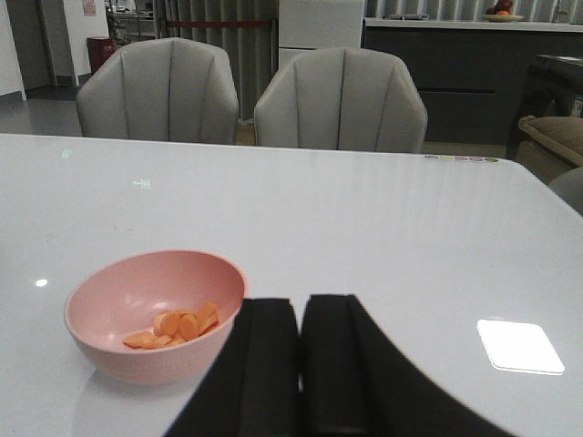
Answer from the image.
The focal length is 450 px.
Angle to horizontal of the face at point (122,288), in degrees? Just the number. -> 70
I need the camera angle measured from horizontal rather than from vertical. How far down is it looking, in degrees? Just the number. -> 26
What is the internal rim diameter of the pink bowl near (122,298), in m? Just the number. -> 0.131
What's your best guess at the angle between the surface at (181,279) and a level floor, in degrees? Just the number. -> 68
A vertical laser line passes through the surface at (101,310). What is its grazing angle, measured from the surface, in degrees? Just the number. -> 26
